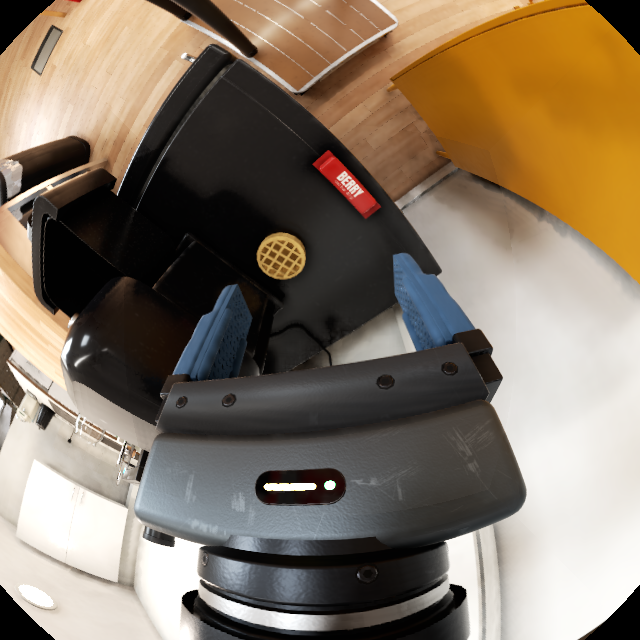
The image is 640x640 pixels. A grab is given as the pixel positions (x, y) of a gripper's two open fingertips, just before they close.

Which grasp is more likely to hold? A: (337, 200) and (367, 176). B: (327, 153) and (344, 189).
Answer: A

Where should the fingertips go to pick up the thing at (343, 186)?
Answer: [[335, 195], [361, 173]]

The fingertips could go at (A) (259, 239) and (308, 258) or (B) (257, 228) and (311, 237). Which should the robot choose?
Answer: A

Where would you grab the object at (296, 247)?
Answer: [[257, 247], [306, 261]]

